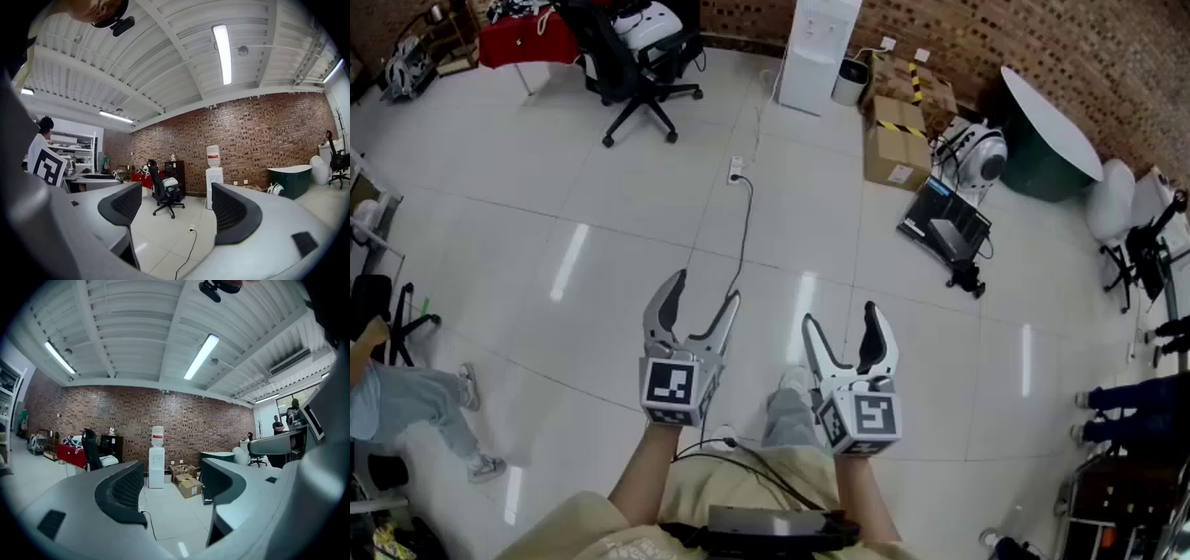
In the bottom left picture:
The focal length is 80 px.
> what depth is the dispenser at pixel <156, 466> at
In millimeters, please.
It's roughly 1480 mm from the lens.
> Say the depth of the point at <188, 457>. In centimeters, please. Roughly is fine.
Somewhere near 224 cm.
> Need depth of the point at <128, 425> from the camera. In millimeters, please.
Approximately 1954 mm.
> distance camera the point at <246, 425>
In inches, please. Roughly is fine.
That's 128 in.
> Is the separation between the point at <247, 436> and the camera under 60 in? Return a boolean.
False
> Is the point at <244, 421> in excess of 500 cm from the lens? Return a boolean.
False
